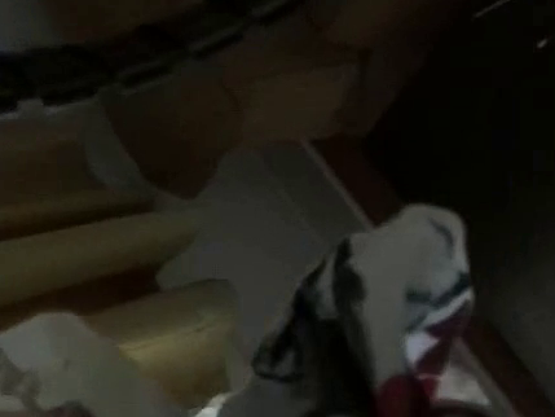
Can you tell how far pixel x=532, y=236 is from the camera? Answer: 137.3 centimetres.
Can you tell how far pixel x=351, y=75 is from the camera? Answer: 148.4 centimetres.
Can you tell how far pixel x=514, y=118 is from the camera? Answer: 136.8 centimetres.
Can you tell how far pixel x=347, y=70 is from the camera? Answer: 147.0 centimetres.
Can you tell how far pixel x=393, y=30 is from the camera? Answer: 144.2 centimetres.
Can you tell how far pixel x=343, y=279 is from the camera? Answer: 15.9 centimetres.
